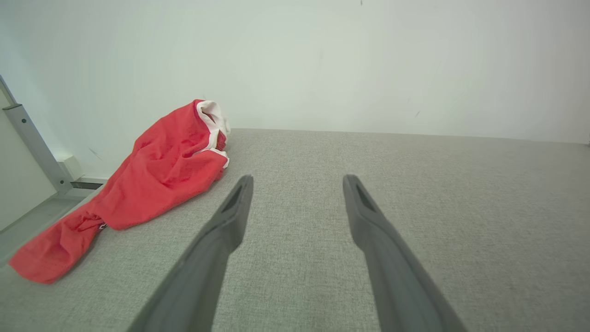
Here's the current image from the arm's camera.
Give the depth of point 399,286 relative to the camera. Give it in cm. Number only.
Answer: 6.2
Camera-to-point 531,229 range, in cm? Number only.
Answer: 22.2
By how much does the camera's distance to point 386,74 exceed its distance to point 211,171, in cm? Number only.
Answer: 27.0
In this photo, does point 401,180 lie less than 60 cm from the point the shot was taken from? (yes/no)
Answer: Yes.
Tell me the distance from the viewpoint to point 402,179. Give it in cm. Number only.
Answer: 29.7
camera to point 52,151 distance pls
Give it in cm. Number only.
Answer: 79.7
